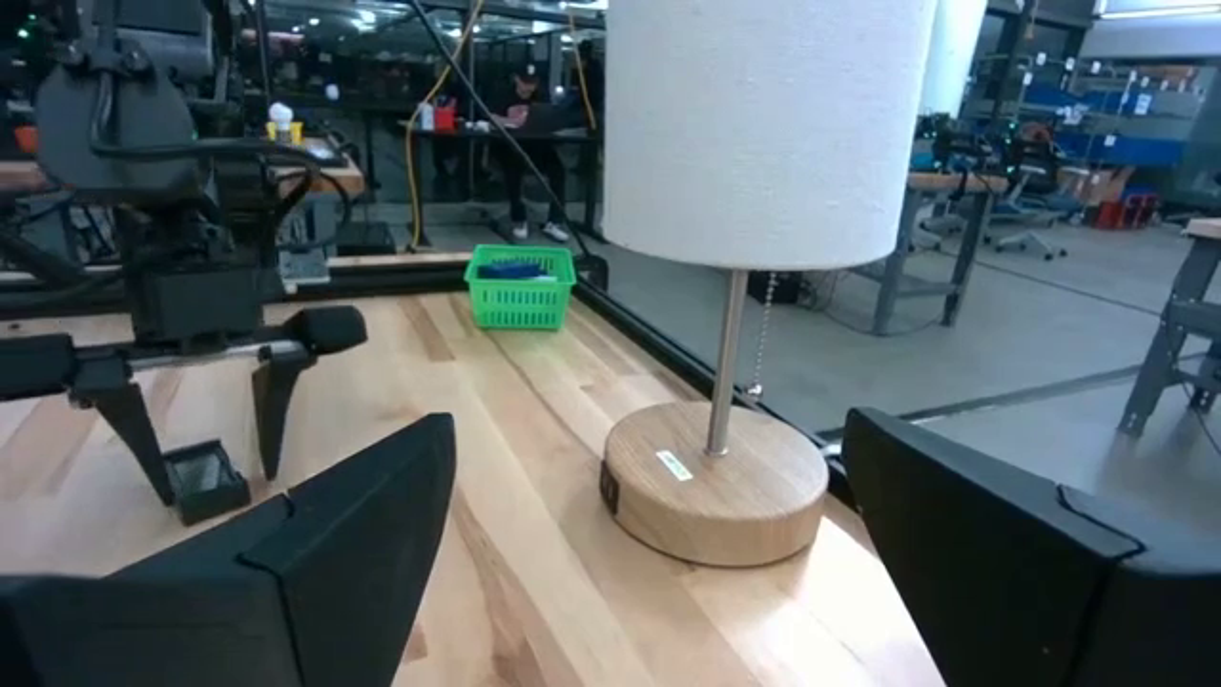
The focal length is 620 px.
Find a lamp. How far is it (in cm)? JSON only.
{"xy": [765, 94], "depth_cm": 25.1}
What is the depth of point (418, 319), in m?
0.664
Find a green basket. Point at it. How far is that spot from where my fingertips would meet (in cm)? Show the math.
Where the fingertips would meet: at (664, 449), depth ≈ 10.9 cm
Green basket: at (519, 304), depth ≈ 64.2 cm
Forward = object depth - fingertip depth = 64.2 - 10.9 = 53.3 cm
Right of the fingertips ≈ -9.8 cm
Down from the fingertips ≈ -5.9 cm
Total distance = √(forward² + right² + down²) = √(53.3² + (-9.8)² + (-5.9)²) = 54.5 cm
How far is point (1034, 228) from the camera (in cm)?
537.5
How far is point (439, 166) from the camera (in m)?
4.597
